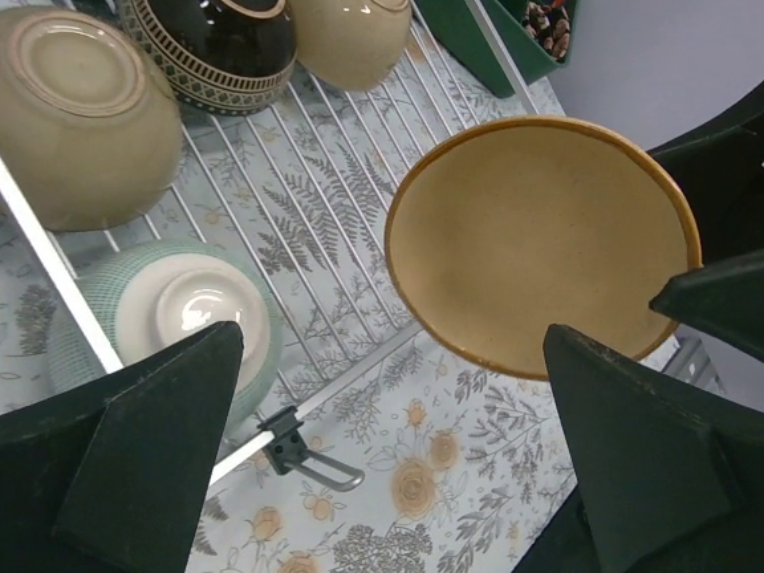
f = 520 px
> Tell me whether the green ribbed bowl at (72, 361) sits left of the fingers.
Yes
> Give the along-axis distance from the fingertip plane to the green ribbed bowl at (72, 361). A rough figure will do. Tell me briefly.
0.03 m along the approach axis.
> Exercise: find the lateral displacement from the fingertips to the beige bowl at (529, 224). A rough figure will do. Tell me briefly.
Maybe 0.05 m to the right.
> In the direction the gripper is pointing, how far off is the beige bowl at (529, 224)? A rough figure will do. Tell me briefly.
0.06 m ahead.
